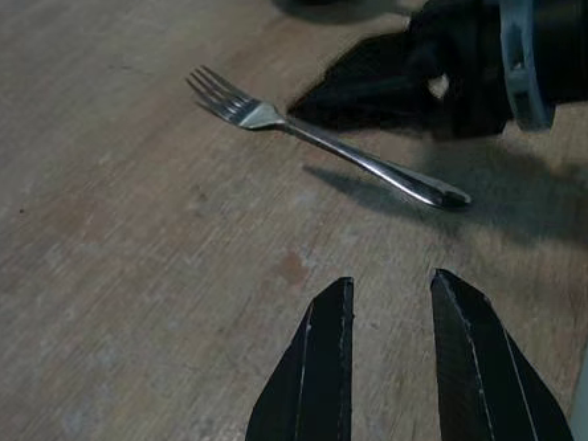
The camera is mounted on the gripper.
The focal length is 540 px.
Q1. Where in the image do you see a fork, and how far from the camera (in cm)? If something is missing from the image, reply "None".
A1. (323,145), 29.0 cm

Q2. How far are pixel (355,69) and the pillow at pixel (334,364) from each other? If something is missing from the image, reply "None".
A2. None

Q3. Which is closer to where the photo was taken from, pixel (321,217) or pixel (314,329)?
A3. Pixel (314,329).

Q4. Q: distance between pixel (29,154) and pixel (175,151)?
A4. 7.6 cm.

